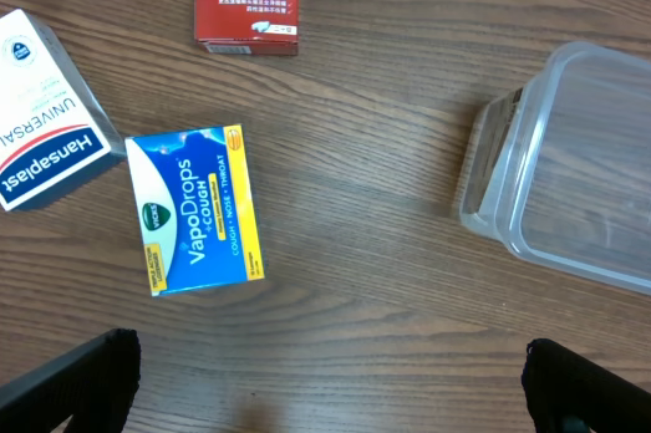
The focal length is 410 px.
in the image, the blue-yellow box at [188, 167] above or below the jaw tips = Above.
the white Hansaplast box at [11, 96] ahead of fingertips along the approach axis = 19 centimeters.
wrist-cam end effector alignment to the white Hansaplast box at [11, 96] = Left 21 centimeters, then up 2 centimeters.
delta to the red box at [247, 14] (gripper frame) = Left 6 centimeters, then up 7 centimeters, then forward 24 centimeters.
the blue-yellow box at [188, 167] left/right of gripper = Left.
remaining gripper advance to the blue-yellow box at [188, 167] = 19 centimeters.
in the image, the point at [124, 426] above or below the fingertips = Below.
